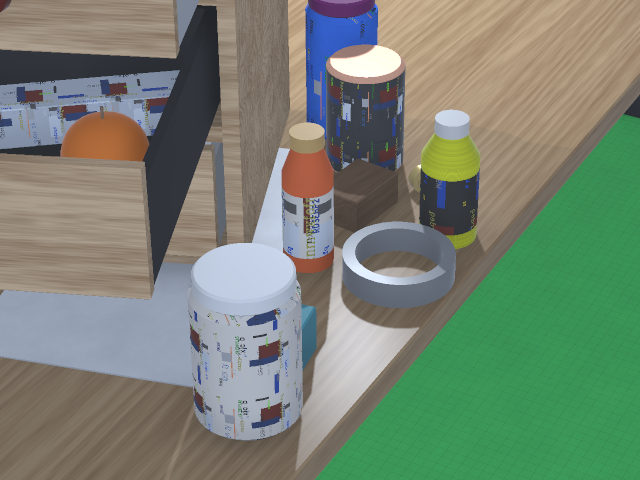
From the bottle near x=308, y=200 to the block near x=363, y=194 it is 0.10 m.
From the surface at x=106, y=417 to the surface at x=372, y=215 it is 0.35 m.
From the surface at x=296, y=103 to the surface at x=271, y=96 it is 0.15 m.
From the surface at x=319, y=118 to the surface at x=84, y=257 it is 0.51 m.
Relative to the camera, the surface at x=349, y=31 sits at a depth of 1.58 m.
